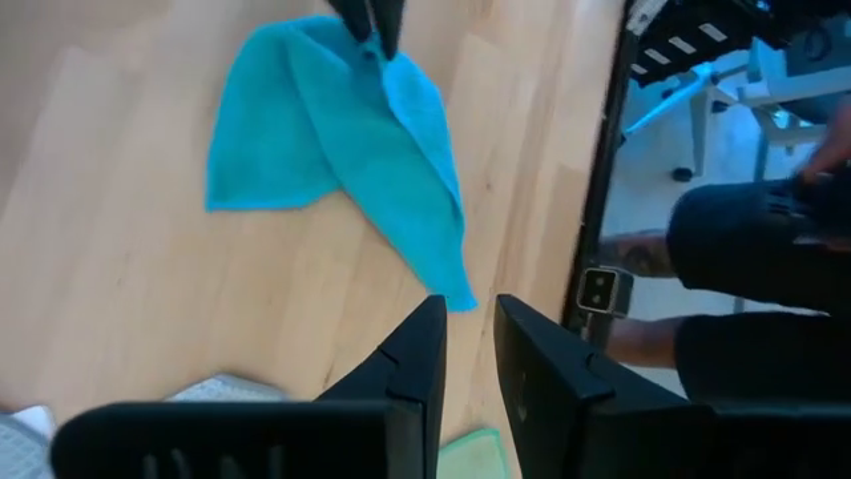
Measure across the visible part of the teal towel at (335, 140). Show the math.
Physical size ≈ 21.1 cm
Edges: (223, 94), (459, 192)
Size in the image = √((459 - 223)² + (192 - 94)²) = 256 px
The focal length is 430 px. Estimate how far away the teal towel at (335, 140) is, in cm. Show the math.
Depth = focal length × physical size / size in the image = 430 × 21.1 / 256 = 35.4 cm
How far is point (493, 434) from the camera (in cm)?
42.5
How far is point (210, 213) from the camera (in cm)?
32.8
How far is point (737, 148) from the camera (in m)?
1.820
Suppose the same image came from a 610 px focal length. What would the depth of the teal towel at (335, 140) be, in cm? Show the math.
Depth = focal length × physical size / size in the image = 610 × 21.1 / 256 = 50.3 cm
